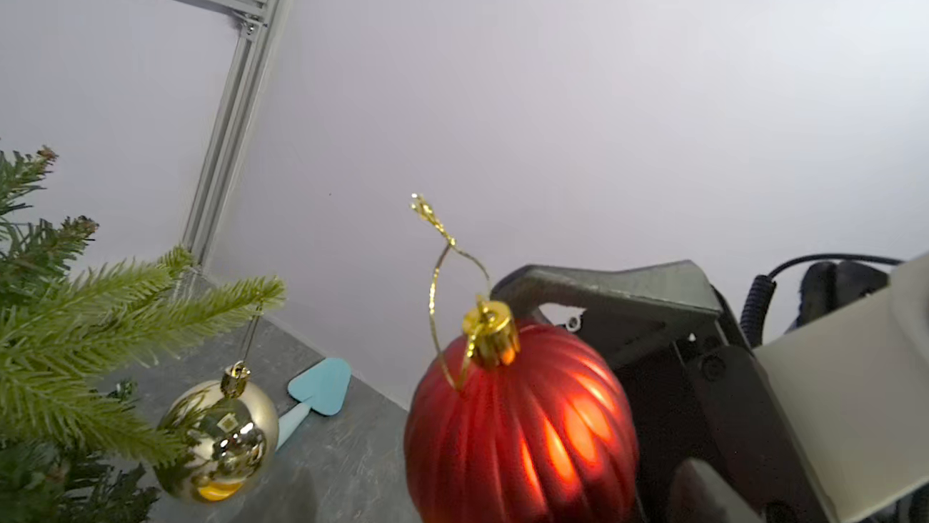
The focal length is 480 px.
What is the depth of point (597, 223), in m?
0.650
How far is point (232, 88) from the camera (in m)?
0.737
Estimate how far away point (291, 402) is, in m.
0.615
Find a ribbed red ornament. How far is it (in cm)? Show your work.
Pixel: (520, 451)
Endpoints: (413, 502), (629, 412)
Span in the image = √((629 - 413)² + (502 - 412)²) = 234 px
Physical span ≈ 4.7 cm
Distance from the camera = focal length × physical span / span in the image = 480 × 4.7 / 234 = 9.6 cm
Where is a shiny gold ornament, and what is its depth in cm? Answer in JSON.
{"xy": [225, 421], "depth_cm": 24.4}
